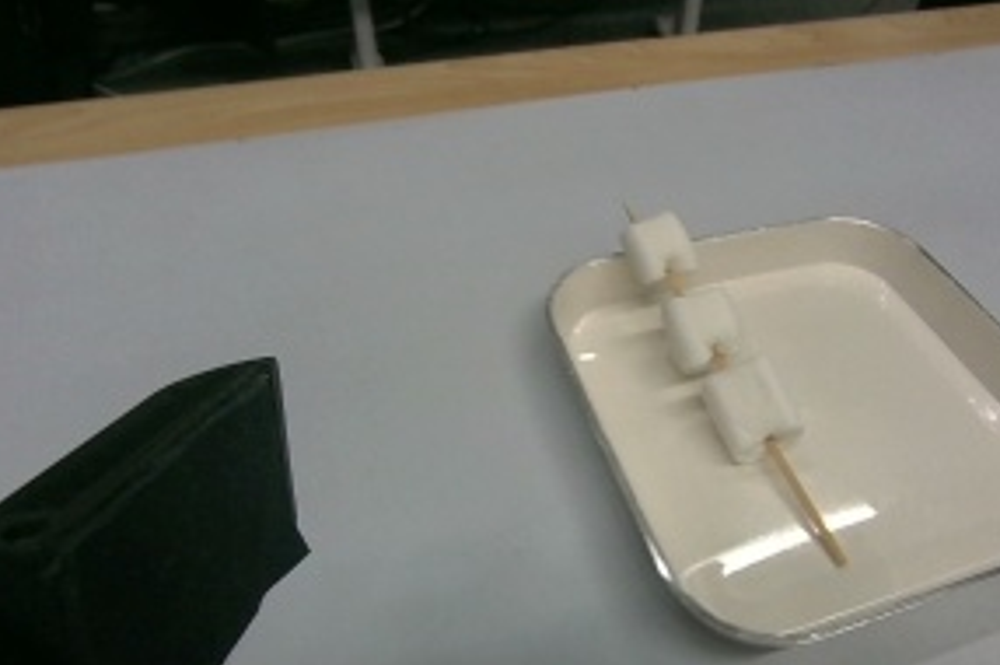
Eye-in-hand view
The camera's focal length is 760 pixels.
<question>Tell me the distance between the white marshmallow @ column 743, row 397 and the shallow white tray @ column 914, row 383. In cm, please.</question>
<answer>7.0 cm</answer>
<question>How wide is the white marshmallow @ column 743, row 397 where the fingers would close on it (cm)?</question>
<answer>2.5 cm</answer>
